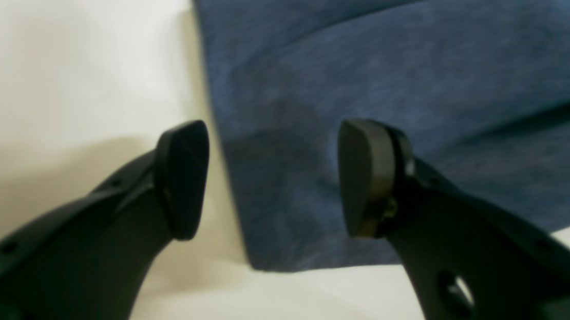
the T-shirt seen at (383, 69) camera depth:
5.5 inches
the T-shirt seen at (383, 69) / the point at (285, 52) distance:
2.0 inches
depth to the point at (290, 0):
5.6 inches
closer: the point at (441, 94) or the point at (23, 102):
the point at (441, 94)
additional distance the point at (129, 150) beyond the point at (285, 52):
1.3 inches
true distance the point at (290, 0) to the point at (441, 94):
3.6 inches
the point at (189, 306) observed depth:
7.4 inches
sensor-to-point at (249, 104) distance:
6.0 inches
